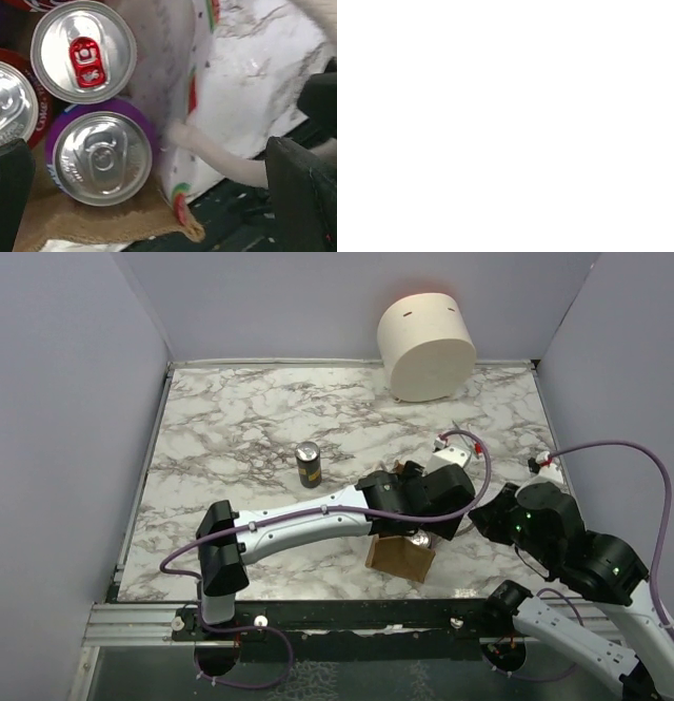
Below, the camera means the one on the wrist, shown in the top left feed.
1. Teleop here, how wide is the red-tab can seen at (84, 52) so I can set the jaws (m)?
around 0.051 m
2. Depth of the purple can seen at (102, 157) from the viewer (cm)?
around 23.3 cm
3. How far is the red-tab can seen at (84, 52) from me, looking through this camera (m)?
around 0.208 m
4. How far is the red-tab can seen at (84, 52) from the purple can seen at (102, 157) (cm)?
around 6.2 cm
